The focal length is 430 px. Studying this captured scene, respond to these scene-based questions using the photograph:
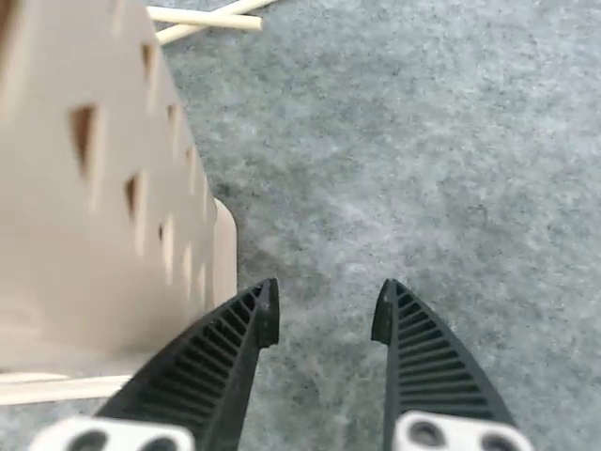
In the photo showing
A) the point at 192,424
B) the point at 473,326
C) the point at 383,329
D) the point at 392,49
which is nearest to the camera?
the point at 192,424

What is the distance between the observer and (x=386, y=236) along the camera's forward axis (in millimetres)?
165

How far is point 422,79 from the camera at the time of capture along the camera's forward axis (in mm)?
195

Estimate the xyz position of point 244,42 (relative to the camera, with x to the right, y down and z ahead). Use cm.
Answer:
(-2.5, -8.4, 20.1)

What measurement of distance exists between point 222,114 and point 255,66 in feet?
0.099

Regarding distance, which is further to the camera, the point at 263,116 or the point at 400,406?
the point at 263,116

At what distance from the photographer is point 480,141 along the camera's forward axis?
0.183 m

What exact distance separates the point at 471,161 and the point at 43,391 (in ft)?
0.594

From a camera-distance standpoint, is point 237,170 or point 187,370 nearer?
point 187,370

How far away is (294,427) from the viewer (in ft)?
0.459

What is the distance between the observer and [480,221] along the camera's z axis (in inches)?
6.64

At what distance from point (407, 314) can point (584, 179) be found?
0.117 metres

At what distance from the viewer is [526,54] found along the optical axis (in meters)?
0.203

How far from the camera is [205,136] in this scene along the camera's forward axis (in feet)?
0.591

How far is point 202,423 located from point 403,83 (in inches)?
6.51

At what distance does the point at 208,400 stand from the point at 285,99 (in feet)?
0.450

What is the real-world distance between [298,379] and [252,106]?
0.114 m

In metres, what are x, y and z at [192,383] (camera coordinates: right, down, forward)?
(-0.022, 0.034, 0.090)

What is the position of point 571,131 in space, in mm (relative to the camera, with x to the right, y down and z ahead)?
(120, -40, 186)

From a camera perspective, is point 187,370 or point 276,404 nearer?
point 187,370

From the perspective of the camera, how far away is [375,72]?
195 millimetres

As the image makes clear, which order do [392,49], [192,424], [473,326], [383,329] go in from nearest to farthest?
[192,424], [383,329], [473,326], [392,49]

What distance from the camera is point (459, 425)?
7.4 centimetres
